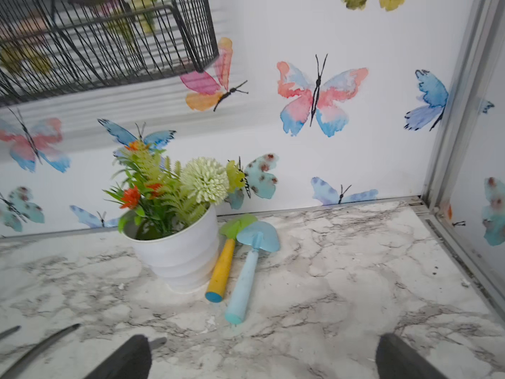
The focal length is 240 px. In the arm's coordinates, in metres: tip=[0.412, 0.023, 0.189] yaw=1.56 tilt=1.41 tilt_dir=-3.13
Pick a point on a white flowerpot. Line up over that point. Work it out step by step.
White flowerpot: at (178, 255)
Where the gripper would land: below the picture
Offset right in the picture ≈ -0.119 m
Offset up in the picture ≈ 0.169 m
Picture right, in the arm's axes = (cos(yaw), sin(yaw)) = (cos(1.56), sin(1.56)) = (0.011, 1.000)
Picture up, in the arm's axes = (-sin(yaw), cos(yaw)) = (-1.000, 0.011)
Move = offset right × picture right + offset up × picture up = -0.119 × (0.011, 1.000) + 0.169 × (-1.000, 0.011) = (-0.170, -0.117) m
Goal = tip + move = (0.412, 0.023) + (-0.170, -0.117) = (0.242, -0.094) m
Distance to move = √((-0.170)² + (-0.117)²) = 0.206 m
Lined up before moving (within 0.02 m)? 0.206 ≥ 0.02, so no
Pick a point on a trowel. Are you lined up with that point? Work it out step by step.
Trowel: at (248, 266)
Where the gripper would land: below the picture
Offset right in the picture ≈ -0.035 m
Offset up in the picture ≈ 0.193 m
Picture right, in the arm's axes = (cos(yaw), sin(yaw)) = (cos(1.56), sin(1.56)) = (0.011, 1.000)
Picture up, in the arm's axes = (-sin(yaw), cos(yaw)) = (-1.000, 0.011)
Move = offset right × picture right + offset up × picture up = -0.035 × (0.011, 1.000) + 0.193 × (-1.000, 0.011) = (-0.193, -0.033) m
Goal = tip + move = (0.412, 0.023) + (-0.193, -0.033) = (0.219, -0.010) m
Distance to move = √((-0.193)² + (-0.033)²) = 0.196 m
Lined up (within 0.02 m)? 0.196 ≥ 0.02, so no
